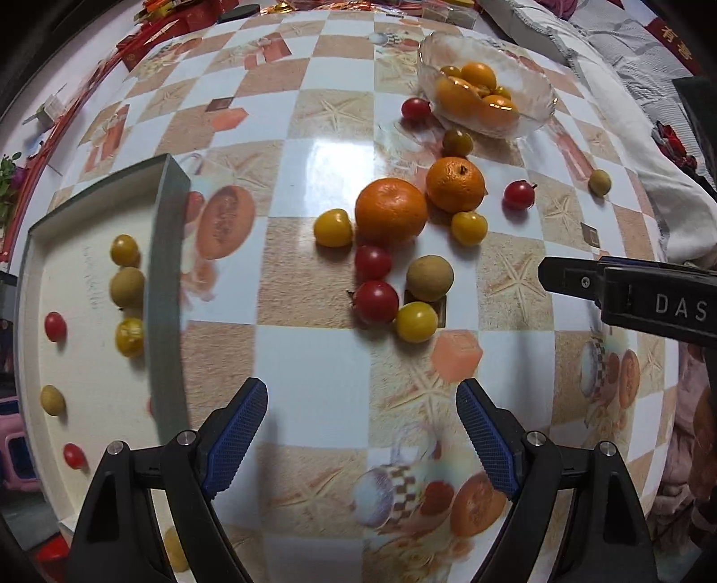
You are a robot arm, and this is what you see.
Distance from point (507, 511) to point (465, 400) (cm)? It's about 11.7 cm.
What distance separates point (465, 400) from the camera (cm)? Point (465, 400) sits about 10.6 cm away.
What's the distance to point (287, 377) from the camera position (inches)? 5.6 in.
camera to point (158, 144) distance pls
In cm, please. It's roughly 16.5 cm from the lens.
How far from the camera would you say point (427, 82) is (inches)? 6.1 in from the camera.
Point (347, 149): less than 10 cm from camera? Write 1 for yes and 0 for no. 0
